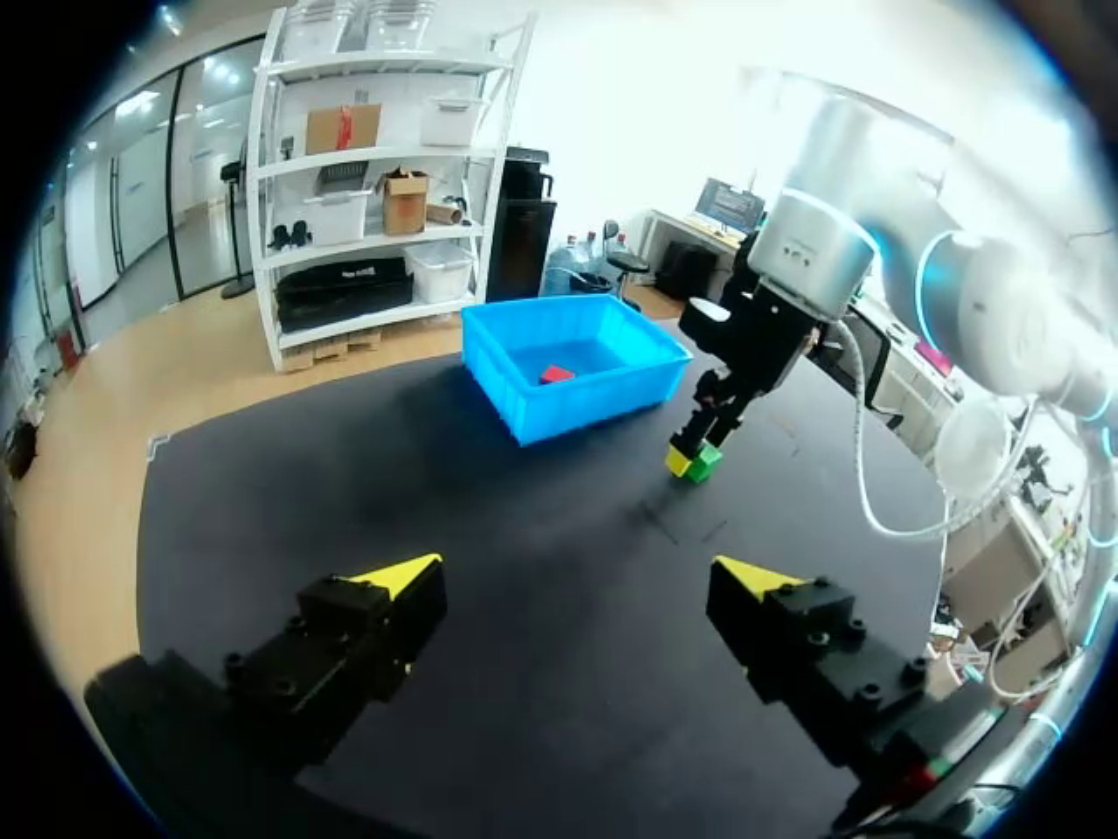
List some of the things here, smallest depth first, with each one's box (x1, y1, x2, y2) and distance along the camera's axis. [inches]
- blue plastic bin: [461, 295, 692, 446]; 19.6 in
- cardboard box: [377, 168, 428, 234]; 43.7 in
- black office chair: [811, 308, 905, 430]; 46.3 in
- white metal shelf: [260, 224, 486, 269]; 46.9 in
- wooden pallet: [283, 327, 381, 372]; 53.5 in
- clear plastic storage box: [404, 241, 473, 302]; 59.8 in
- white metal shelf: [278, 294, 475, 350]; 62.1 in
- large water bottle: [542, 234, 585, 295]; 79.9 in
- black stool: [606, 250, 650, 311]; 82.0 in
- computer monitor: [695, 178, 765, 234]; 88.2 in

